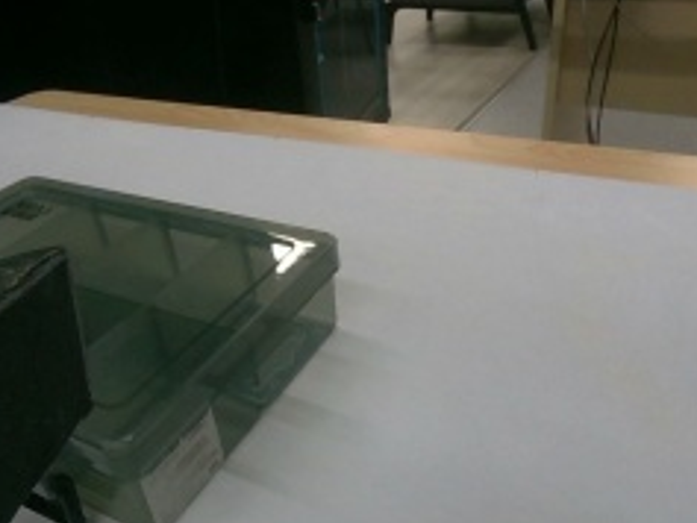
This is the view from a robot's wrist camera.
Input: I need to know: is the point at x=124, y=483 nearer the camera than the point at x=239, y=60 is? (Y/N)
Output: Y
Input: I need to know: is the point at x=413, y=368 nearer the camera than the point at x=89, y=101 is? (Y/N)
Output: Y
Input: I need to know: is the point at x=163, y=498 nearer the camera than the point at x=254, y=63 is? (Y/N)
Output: Y
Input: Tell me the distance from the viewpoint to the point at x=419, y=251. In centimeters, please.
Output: 35.1
